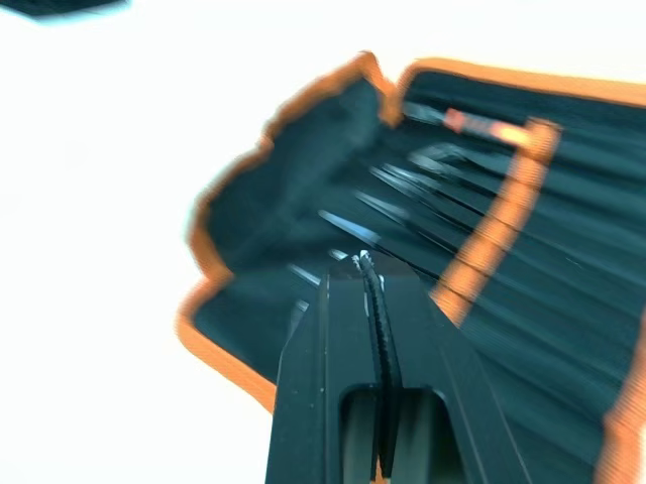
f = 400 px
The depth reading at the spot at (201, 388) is 15.1cm.
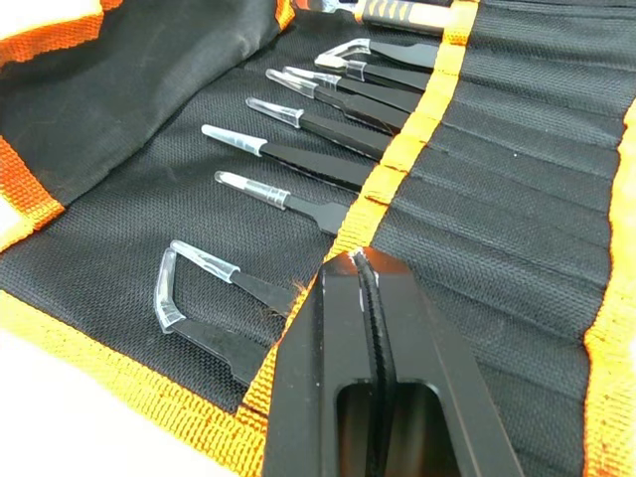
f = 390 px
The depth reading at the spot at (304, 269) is 11.4cm.
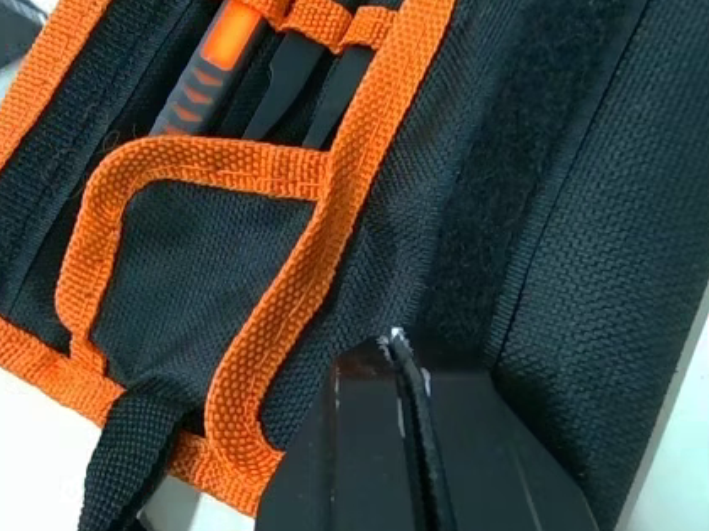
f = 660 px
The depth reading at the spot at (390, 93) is 11.8cm.
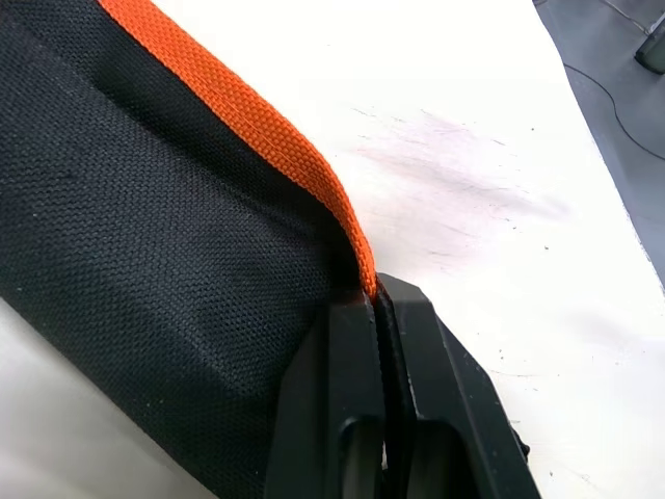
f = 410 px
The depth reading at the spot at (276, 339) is 8.2cm.
